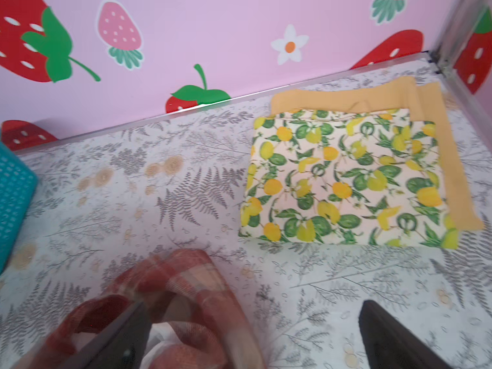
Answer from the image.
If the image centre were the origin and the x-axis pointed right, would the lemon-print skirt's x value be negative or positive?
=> Positive
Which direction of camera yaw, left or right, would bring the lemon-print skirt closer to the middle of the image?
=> Right
